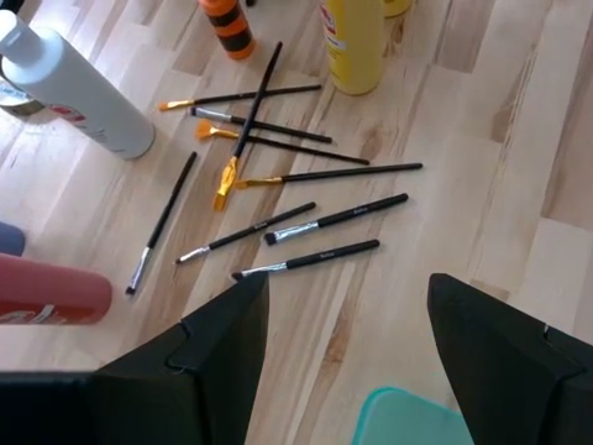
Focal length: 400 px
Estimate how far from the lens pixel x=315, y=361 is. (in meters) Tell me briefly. The distance between the lens and pixel x=315, y=361 is 0.333 meters.
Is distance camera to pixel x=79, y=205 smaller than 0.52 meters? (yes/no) yes
